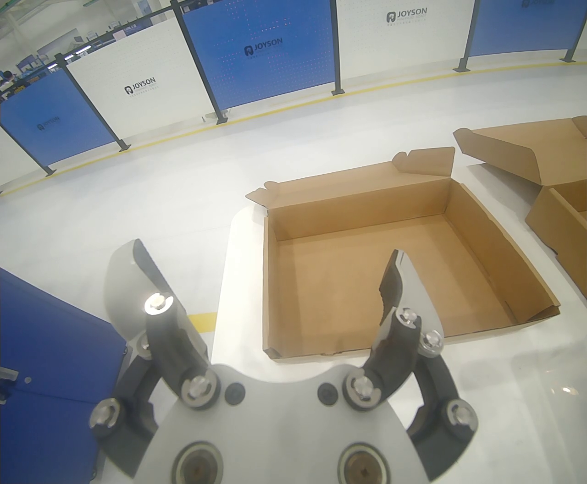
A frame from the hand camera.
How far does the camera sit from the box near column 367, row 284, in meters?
The box near column 367, row 284 sits about 0.327 m away.
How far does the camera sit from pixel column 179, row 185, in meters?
Pixel column 179, row 185 sits about 2.073 m away.
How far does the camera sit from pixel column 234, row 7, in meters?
Pixel column 234, row 7 sits about 2.009 m away.
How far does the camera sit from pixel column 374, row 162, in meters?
Pixel column 374, row 162 sits about 1.682 m away.
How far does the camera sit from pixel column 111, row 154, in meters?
Pixel column 111, row 154 sits about 3.073 m away.
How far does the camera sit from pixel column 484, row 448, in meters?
Pixel column 484, row 448 sits about 0.192 m away.
